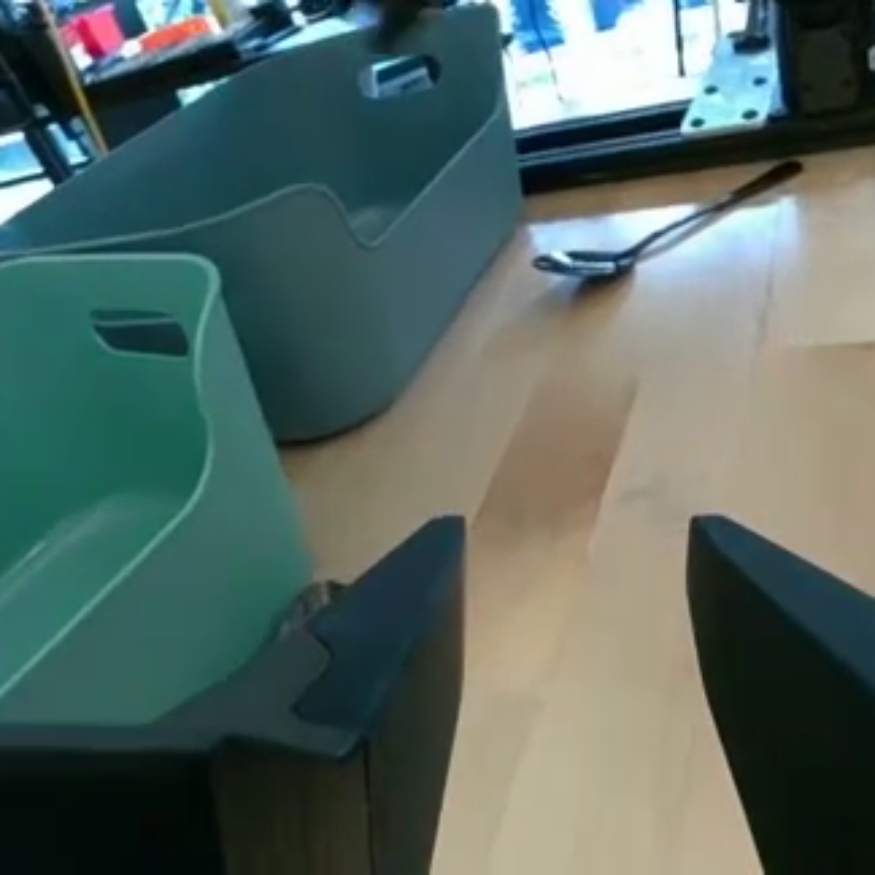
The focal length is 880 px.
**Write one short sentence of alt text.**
A gripper's view of two bins and a spoon on a wooden tabletop.

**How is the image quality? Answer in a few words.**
Slightly blurry, with a bright background

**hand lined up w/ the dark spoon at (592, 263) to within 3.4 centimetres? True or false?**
false

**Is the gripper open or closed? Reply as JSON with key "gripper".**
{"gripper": "open"}

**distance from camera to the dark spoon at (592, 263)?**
It's about 43.6 centimetres away.

